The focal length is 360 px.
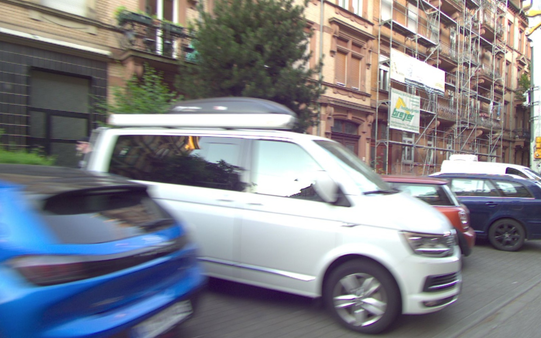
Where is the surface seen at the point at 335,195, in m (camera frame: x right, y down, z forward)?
(0.62, 0.24, 3.42)

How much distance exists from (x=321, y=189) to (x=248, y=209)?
898 millimetres

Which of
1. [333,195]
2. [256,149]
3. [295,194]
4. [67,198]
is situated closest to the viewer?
[67,198]

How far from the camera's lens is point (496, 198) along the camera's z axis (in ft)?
24.4

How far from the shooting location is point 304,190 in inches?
151

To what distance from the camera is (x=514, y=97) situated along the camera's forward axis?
31.9 metres

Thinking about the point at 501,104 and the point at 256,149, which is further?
the point at 501,104

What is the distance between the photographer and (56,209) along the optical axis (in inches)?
92.1

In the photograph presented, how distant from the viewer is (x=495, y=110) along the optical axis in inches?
1174

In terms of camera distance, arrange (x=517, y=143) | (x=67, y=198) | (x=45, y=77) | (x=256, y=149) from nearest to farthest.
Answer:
(x=67, y=198) < (x=256, y=149) < (x=45, y=77) < (x=517, y=143)

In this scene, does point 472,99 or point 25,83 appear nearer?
point 25,83

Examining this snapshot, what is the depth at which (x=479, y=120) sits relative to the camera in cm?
2549

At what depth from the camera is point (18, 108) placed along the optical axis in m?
9.78

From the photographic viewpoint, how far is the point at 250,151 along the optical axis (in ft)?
13.3

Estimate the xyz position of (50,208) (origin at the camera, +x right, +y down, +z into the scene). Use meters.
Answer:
(-1.34, 0.23, 2.31)

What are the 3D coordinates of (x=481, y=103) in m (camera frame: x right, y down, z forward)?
(16.76, -4.98, 27.87)

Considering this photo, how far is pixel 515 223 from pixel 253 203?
5.93 m

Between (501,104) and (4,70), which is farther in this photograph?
(501,104)

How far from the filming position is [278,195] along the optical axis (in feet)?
12.5

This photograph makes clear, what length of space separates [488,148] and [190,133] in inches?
1191

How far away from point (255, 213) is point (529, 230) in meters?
6.20

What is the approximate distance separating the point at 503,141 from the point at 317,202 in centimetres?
3358

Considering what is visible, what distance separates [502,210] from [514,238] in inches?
23.2
